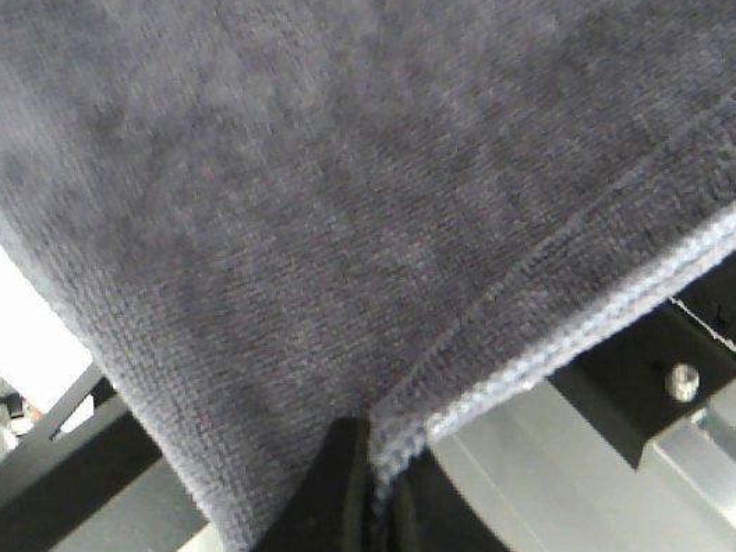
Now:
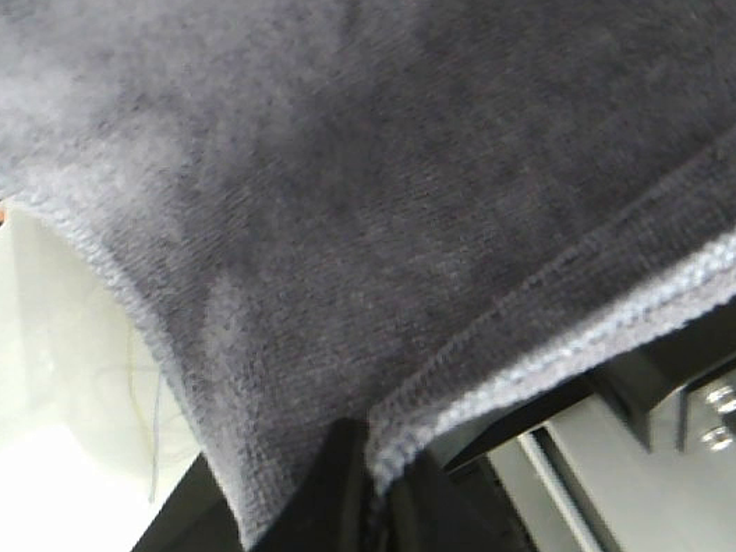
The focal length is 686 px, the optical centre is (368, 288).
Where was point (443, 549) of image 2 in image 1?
on the gripper
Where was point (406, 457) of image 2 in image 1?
on the gripper
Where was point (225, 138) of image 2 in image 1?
[96, 11]
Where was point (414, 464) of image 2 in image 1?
on the gripper
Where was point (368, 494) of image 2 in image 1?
on the gripper
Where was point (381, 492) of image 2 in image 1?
on the gripper
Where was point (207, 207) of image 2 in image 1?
[76, 68]
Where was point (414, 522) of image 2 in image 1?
on the gripper
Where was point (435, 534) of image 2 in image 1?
on the gripper
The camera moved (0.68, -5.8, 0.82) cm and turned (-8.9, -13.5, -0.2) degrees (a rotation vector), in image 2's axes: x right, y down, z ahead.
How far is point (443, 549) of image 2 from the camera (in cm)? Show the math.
In image 1: it moves with the camera, so can't triangulate
Depth ≈ 7.8 cm
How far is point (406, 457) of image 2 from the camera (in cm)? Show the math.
In image 1: it moves with the camera, so can't triangulate
Depth ≈ 10.0 cm
